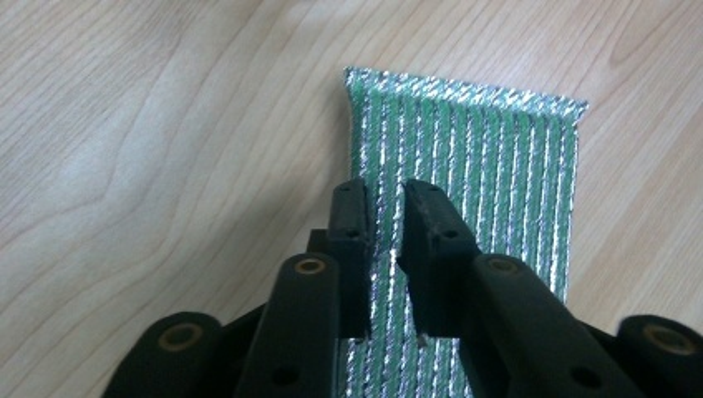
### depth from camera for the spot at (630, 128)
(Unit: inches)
around 6.1 in

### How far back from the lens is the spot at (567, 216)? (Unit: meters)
around 0.132 m

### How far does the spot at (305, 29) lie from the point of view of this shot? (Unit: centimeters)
around 12.9 cm

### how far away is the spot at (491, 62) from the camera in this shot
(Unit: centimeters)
around 14.3 cm

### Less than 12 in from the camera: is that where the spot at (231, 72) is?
yes

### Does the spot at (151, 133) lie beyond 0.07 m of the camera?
yes

